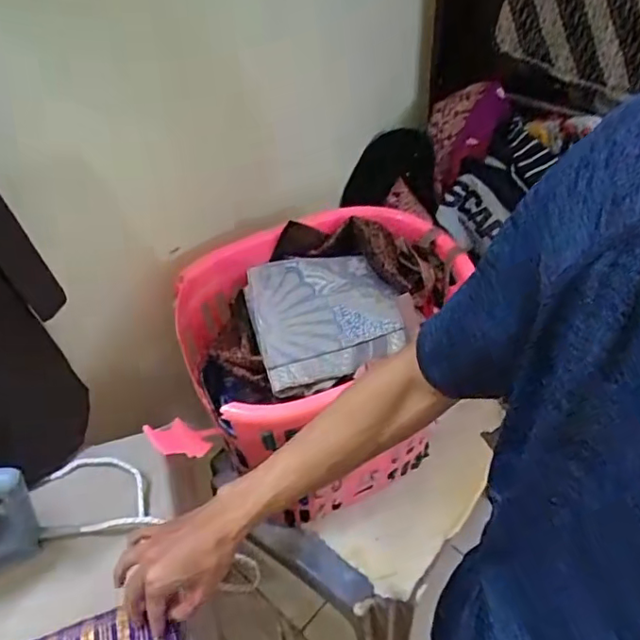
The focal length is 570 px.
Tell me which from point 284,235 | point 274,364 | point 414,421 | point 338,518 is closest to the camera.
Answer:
point 414,421

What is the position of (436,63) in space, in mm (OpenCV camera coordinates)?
(251, -552, 1228)

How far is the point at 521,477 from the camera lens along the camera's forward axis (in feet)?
1.30

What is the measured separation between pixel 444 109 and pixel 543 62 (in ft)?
0.65

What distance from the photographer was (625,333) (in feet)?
0.88

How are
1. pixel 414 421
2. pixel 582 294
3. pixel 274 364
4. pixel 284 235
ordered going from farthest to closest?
1. pixel 284 235
2. pixel 274 364
3. pixel 414 421
4. pixel 582 294

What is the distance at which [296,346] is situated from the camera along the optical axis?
82.0 cm

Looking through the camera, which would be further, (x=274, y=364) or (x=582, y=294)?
(x=274, y=364)

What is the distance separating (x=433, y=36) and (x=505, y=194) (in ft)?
1.22

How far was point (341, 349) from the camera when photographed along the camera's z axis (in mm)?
818

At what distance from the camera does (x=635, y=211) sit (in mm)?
248

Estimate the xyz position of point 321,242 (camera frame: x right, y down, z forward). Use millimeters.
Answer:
(2, -130, 949)

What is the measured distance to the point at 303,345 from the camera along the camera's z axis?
82.1 centimetres

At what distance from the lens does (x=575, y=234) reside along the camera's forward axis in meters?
0.28

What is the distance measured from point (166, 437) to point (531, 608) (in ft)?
1.61

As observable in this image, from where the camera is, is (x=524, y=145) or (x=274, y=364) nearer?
(x=274, y=364)

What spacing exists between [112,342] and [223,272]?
0.791 ft

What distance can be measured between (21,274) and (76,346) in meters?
0.30

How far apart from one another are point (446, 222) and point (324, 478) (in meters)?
0.74

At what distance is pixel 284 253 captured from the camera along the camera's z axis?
0.94 m

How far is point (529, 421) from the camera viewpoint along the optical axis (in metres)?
0.37

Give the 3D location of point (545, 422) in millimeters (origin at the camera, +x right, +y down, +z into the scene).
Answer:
(139, 63, 352)

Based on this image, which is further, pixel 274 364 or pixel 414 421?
pixel 274 364
